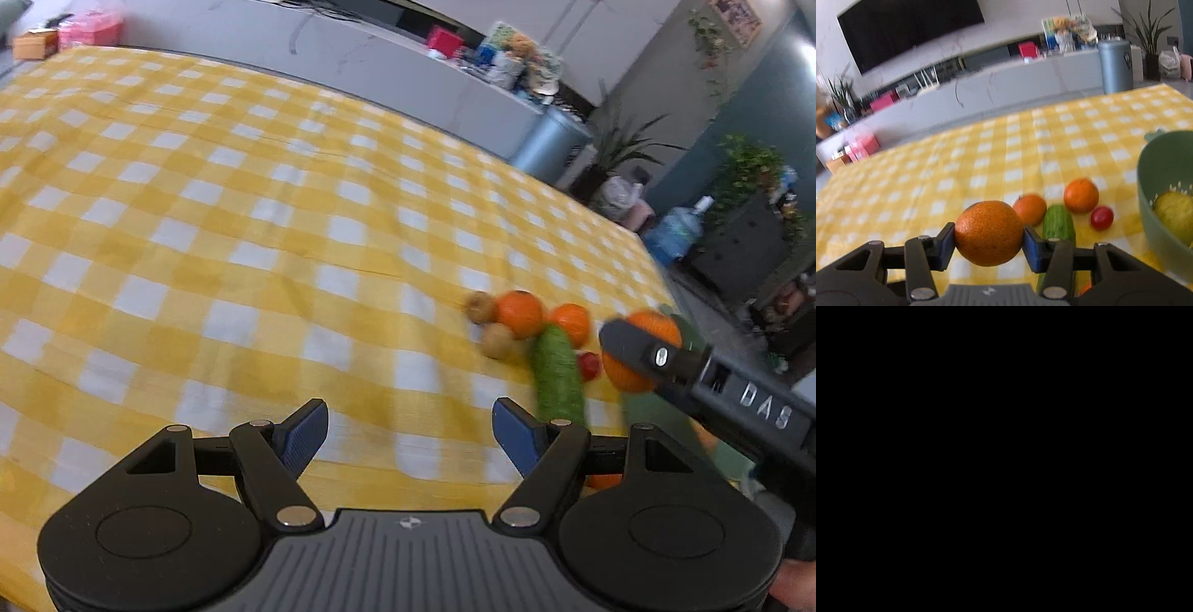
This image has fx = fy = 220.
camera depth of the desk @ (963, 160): 17.7 inches.
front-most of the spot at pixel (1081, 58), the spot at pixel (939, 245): The spot at pixel (939, 245).
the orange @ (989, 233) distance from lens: 4.3 inches.
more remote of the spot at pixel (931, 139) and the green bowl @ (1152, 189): The spot at pixel (931, 139).
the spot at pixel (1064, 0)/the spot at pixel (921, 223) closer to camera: The spot at pixel (921, 223).
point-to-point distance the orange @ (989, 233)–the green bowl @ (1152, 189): 9.1 inches.
